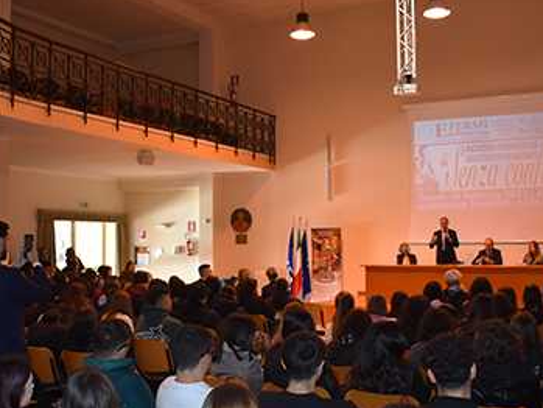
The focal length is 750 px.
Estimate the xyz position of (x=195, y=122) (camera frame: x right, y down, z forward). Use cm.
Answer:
(-134, -143, 1313)

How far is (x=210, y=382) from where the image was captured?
410cm

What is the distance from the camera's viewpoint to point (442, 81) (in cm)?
1383

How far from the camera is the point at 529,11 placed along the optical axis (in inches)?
518

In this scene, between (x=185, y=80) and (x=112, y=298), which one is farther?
(x=185, y=80)

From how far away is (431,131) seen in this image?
13.7 meters

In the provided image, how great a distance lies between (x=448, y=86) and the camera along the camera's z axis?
45.2ft

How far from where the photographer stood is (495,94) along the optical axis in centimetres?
1333

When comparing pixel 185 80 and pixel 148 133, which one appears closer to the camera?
pixel 148 133

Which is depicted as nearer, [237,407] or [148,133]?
[237,407]

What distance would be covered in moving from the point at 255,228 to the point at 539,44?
6437 mm

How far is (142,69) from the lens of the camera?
16856 millimetres

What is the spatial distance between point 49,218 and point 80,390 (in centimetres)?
1381

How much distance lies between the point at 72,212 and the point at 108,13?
446 cm

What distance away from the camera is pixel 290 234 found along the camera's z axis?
1501cm

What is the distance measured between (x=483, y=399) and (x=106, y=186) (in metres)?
14.9

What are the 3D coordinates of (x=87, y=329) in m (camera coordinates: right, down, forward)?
(-1.39, 0.95, 5.57)

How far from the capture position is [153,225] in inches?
699

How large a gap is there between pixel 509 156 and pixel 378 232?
2790 mm

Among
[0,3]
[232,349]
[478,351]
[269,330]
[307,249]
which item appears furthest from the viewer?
[307,249]

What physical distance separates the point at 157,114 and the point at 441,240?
16.6ft

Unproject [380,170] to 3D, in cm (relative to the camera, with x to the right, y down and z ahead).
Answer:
(209, -64, 1437)

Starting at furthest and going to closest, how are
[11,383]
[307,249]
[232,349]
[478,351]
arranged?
[307,249] > [232,349] > [478,351] > [11,383]
